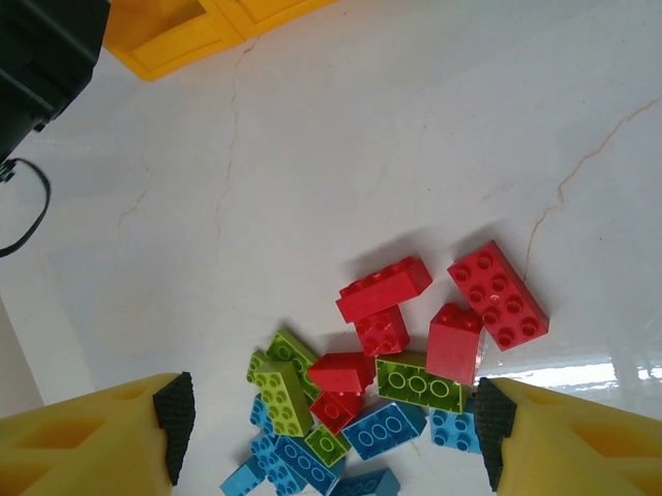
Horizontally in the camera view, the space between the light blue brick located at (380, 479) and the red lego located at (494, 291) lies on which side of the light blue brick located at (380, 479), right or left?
Right.
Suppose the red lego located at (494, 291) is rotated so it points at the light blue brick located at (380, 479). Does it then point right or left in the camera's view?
Left.
